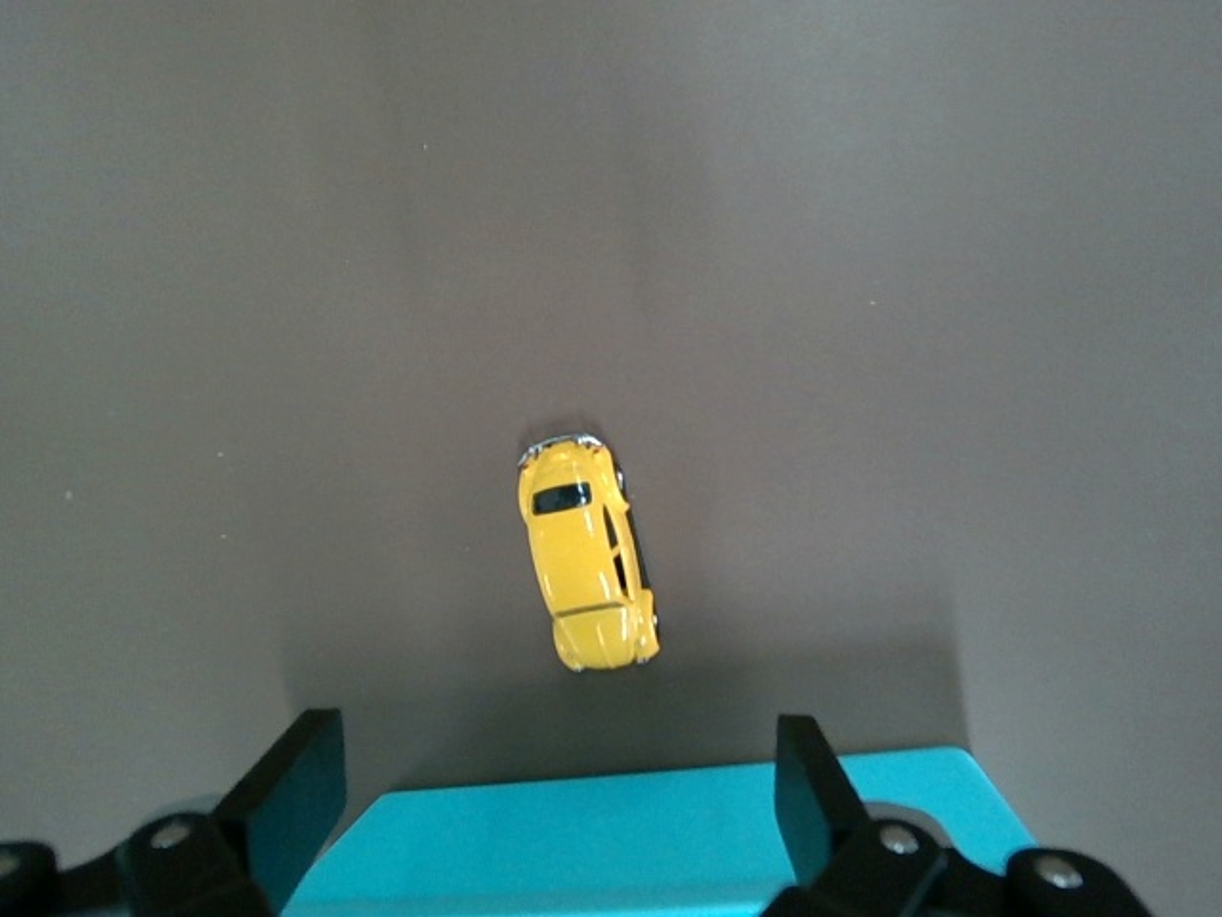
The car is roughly 4.8 cm across.
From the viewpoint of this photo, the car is 31.4 cm away.
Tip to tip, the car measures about 10.6 cm.
